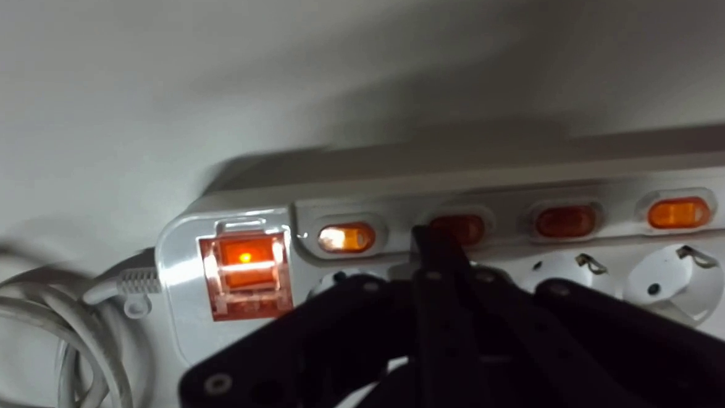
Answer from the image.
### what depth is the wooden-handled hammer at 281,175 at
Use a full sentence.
The camera can't see the wooden-handled hammer from here.

### Is there a small switch in view? (Y/N)
Y

### Where in the image do you see the larger lit main switch, and how far from the camera (in cm)?
246,266, 17.6 cm

